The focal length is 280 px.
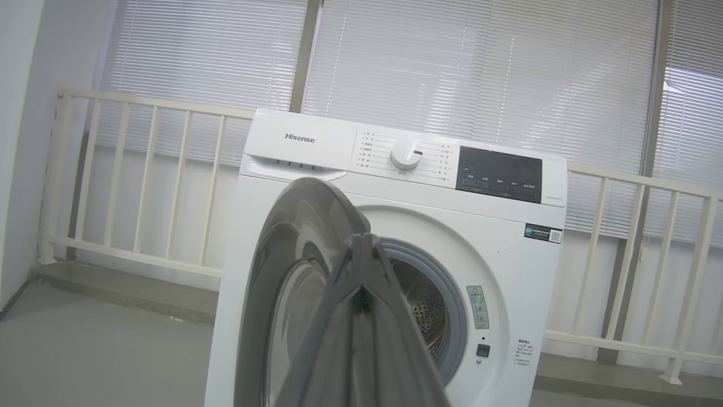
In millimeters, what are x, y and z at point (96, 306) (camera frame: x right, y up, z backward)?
(-1117, -461, -1119)

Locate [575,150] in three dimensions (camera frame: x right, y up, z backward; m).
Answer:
(1.004, 0.220, -1.246)

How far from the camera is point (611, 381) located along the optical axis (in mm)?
1184

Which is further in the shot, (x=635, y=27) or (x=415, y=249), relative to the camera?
(x=635, y=27)

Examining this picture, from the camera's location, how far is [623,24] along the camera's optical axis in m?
1.22

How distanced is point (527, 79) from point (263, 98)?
1237 millimetres

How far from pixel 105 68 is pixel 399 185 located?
1.68 m

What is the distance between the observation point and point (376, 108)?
1295mm

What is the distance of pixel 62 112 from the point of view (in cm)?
114.4

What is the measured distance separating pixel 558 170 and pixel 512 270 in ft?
0.66

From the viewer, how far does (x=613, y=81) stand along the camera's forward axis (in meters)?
1.23

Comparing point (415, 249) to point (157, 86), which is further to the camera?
point (157, 86)

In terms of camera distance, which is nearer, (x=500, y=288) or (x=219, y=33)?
(x=500, y=288)

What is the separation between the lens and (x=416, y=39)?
1.28 m

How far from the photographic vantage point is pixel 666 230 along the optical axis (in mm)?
1187

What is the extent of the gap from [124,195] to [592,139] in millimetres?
2135

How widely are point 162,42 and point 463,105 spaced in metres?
1.48

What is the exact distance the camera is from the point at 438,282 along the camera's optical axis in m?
0.50

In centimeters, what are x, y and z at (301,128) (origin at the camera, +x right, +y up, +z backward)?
(-10.8, 12.9, -51.3)

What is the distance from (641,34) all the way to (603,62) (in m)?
0.25

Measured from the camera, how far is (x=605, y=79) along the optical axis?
4.043 ft
